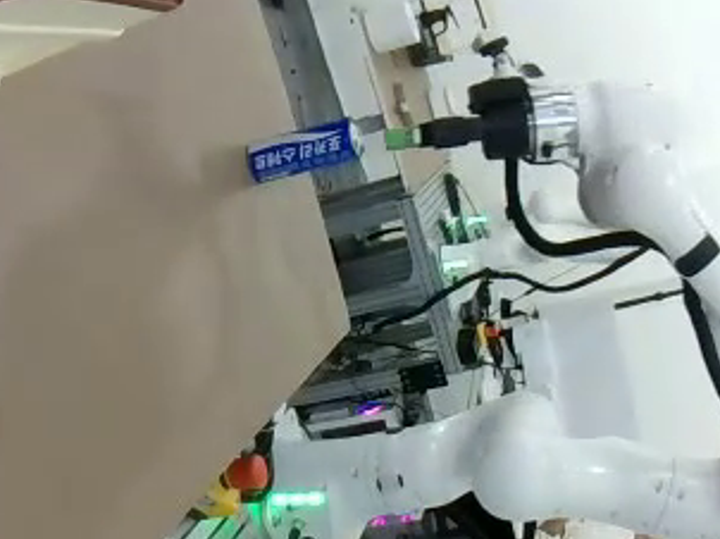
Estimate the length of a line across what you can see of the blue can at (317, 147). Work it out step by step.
True size ≈ 13.8 cm
Endpoints: (248, 167), (359, 136)
Apparent size = √((359 − 248)² + (167 − 136)²) = 115 px
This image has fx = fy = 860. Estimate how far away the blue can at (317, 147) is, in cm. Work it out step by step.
Depth = focal length × true size / apparent size = 860 × 13.8 / 115 = 103.2 cm
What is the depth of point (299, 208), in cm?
114.0
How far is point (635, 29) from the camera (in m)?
3.692
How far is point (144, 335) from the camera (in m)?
0.724
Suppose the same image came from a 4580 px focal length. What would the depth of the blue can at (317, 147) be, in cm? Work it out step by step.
Depth = focal length × true size / apparent size = 4580 × 13.8 / 115 = 549.6 cm
